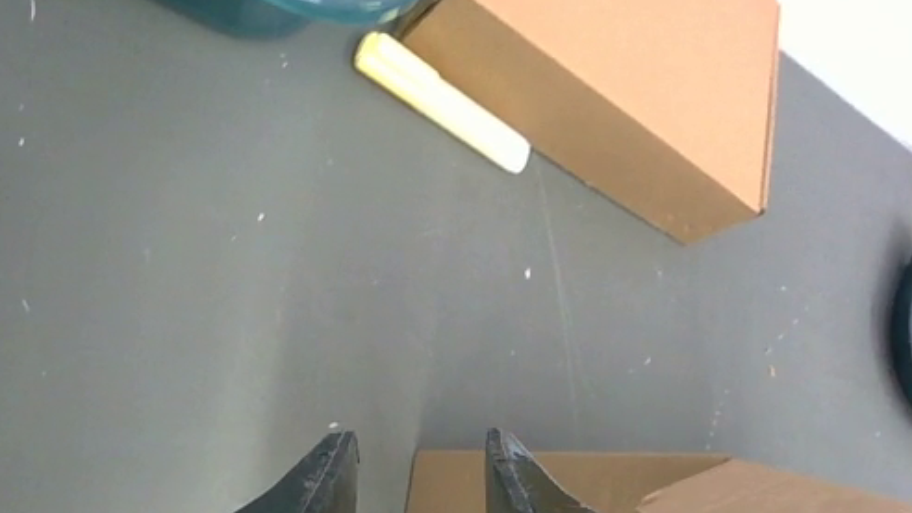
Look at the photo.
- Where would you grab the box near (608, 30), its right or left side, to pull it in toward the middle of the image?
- Left
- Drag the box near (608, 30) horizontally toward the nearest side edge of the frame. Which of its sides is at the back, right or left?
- Left
